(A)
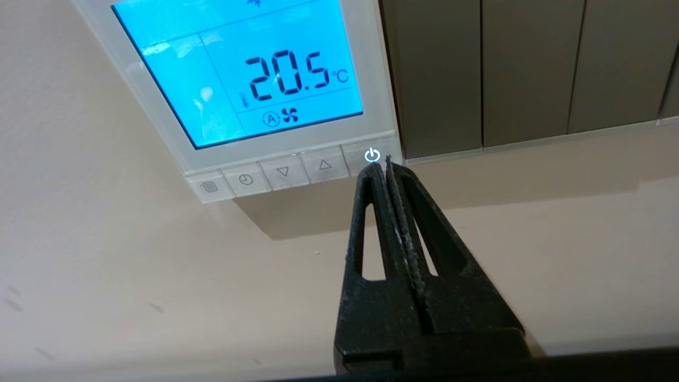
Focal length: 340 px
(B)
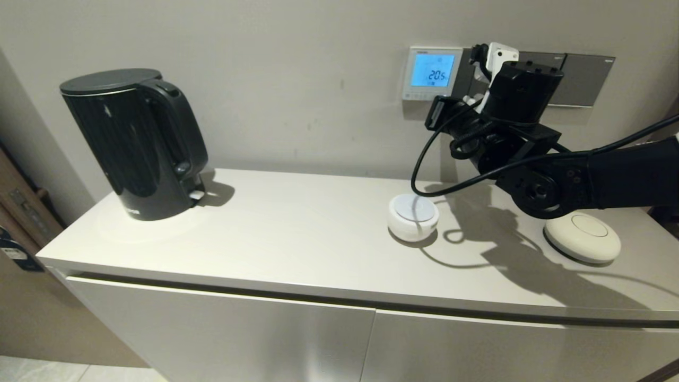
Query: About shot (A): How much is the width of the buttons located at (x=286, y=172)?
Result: The width of the buttons located at (x=286, y=172) is 0.016 m.
